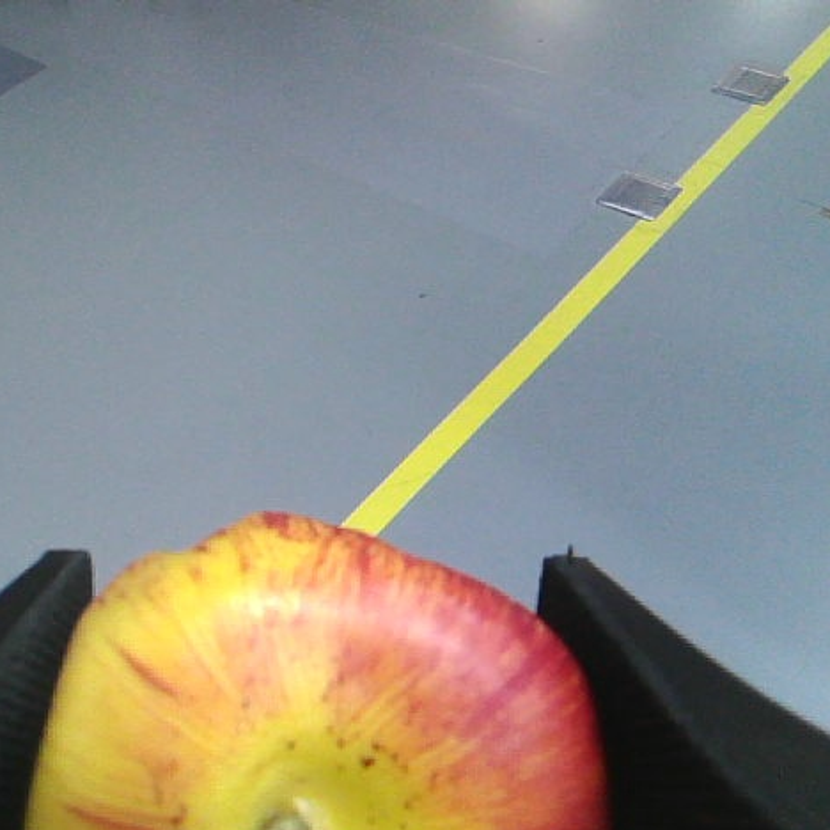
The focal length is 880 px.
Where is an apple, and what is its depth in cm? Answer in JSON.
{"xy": [293, 683], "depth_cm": 9.6}
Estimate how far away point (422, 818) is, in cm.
9.2
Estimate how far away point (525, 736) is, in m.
0.089
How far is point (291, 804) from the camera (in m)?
0.093
